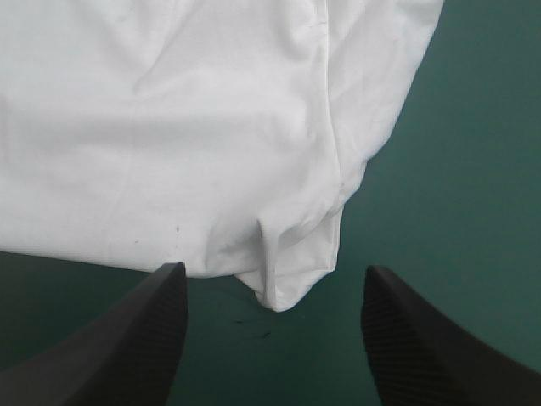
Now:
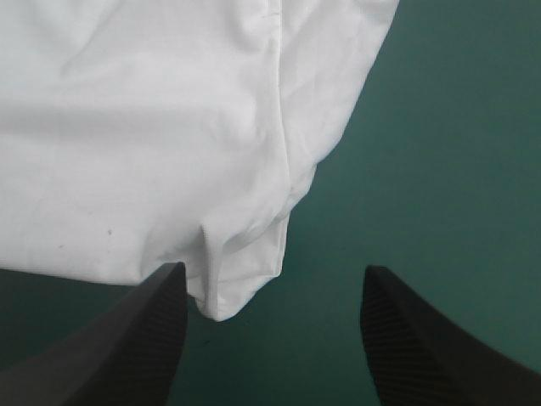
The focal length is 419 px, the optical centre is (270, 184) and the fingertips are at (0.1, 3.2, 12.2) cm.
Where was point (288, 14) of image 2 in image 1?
[335, 22]
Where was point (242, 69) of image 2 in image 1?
[292, 76]
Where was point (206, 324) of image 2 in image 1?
[266, 316]
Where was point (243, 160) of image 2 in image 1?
[295, 160]
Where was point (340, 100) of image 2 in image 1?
[388, 100]
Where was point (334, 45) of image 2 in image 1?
[380, 47]
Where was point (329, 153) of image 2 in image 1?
[379, 150]
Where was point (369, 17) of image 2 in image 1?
[414, 18]
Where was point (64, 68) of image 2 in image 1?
[135, 85]
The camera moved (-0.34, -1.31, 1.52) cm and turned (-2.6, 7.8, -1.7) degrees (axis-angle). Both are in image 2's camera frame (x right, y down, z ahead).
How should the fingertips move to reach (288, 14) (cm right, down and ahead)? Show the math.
In image 1: (335, 22)
Lens distortion: small
Without the rotation = (335, 22) rotated by (2.6, -7.8, 1.7) degrees = (283, 3)
Parallax in y = 3 - 14 = -11 px
Pixels from centre = 3 - 184 = -181 px
Depth = (focal length · move down - pixels from centre · move ahead) / parallax = (419 · (-1.31) - (-181) · 1.52) / (-11) = (-548.89 - (-275.12)) / (-11) = -273.77 / (-11) = 24.9 cm
Right of the camera = (x - centre x) · depth / focal length = (288 - 270) · 24.9 / 419 = 1.1 cm
Down from the camera = (y - centre y) · depth / focal length = (14 - 184) · 24.9 / 419 = -10.1 cm
Offset = (right, down, depth) - fingertips = (1.1, -10.1, 24.9) - (0.1, 3.2, 12.2) = (1.0, -13.3, 12.7) cm
Would closing now pinch that exact spot? no
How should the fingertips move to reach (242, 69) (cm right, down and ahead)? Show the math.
In image 1: (292, 76)
Lens distortion: small
Without the rotation = (292, 76) rotated by (2.6, -7.8, 1.7) degrees = (238, 55)
Parallax in y = 55 - 69 = -14 px
Pixels from centre = 55 - 184 = -129 px
Depth = (focal length · move down - pixels from centre · move ahead) / parallax = (419 · (-1.31) - (-129) · 1.52) / (-14) = (-548.89 - (-196.08)) / (-14) = -352.81 / (-14) = 25.2 cm
Right of the camera = (x - centre x) · depth / focal length = (242 - 270) · 25.2 / 419 = -1.7 cm
Down from the camera = (y - centre y) · depth / focal length = (69 - 184) · 25.2 / 419 = -6.9 cm
Offset = (right, down, depth) - fingertips = (-1.7, -6.9, 25.2) - (0.1, 3.2, 12.2) = (-1.8, -10.1, 13.0) cm
Would closing now pinch that exact spot? no
